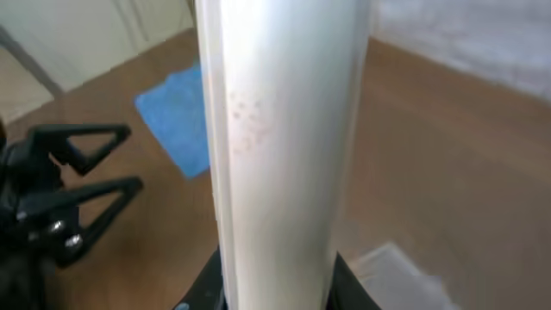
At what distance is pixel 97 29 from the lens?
4.155ft

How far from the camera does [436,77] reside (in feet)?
1.660

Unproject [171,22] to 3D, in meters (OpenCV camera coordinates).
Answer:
(-0.545, -0.692, 1.472)

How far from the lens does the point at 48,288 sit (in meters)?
0.391

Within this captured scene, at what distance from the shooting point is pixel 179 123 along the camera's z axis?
0.551 meters

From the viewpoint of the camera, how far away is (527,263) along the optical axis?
30.7 cm

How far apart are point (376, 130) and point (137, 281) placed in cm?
43.6

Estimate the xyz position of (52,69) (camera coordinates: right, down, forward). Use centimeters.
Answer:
(-98.0, -37.7, 123.0)

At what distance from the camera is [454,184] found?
37.7 cm

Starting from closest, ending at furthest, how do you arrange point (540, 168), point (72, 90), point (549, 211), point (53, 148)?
point (53, 148)
point (549, 211)
point (540, 168)
point (72, 90)

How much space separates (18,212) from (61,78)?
1386 mm

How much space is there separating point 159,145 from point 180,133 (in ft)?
0.149

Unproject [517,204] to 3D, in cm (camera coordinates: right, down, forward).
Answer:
(29.9, 6.1, 34.7)

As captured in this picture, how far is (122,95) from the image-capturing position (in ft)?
2.147

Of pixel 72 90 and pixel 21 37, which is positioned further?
pixel 21 37

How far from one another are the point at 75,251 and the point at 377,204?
0.337 metres

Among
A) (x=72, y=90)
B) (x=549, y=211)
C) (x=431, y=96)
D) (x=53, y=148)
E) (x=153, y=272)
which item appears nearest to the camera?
(x=153, y=272)

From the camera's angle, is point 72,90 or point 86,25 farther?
point 86,25

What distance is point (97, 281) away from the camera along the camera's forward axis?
0.383m

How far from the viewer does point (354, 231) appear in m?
0.364

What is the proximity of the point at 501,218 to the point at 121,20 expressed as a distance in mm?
1560

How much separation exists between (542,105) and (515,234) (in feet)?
0.768

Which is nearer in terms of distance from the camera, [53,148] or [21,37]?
[53,148]
